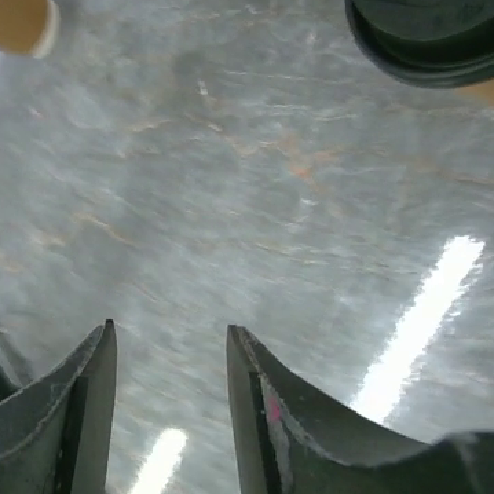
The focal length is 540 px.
<question>Is the black lid on the gripper's right or left side?</question>
<answer>right</answer>
<question>How far ahead of the fingertips is the black lid, measured along the gripper's pointing direction?</question>
<answer>95 millimetres</answer>
